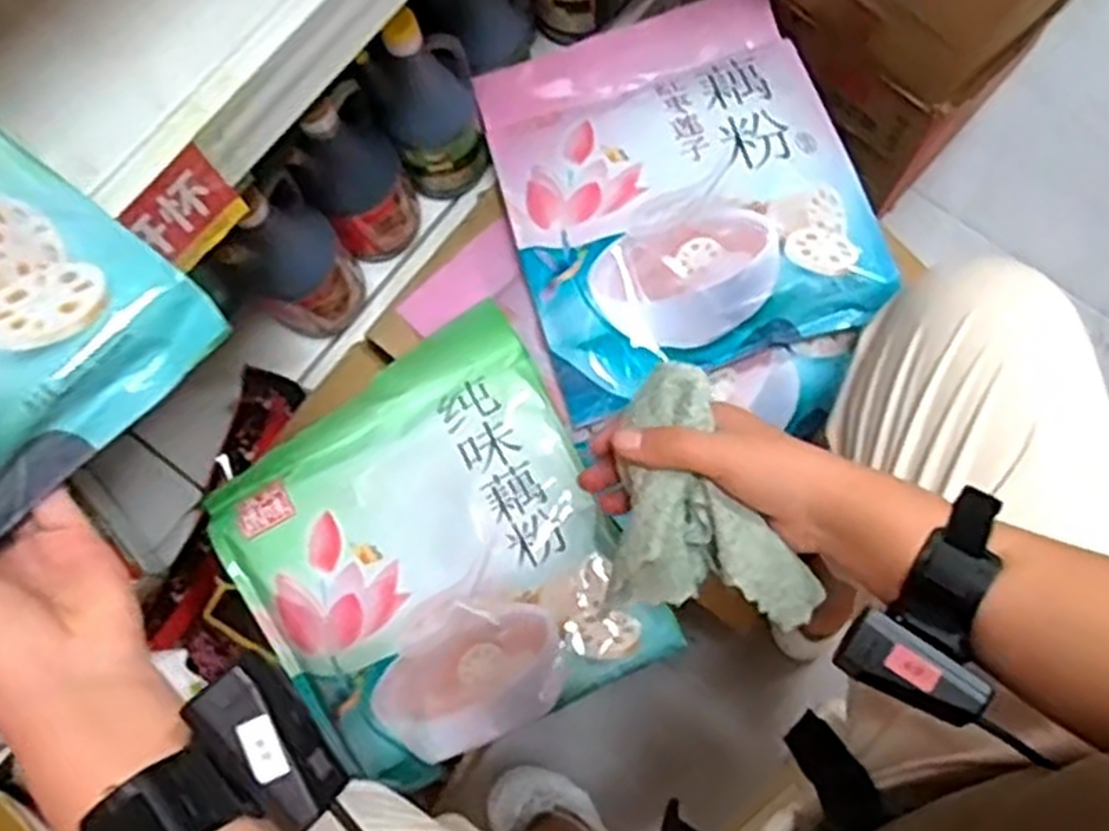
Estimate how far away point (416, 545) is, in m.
0.71
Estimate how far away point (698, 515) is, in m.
0.49
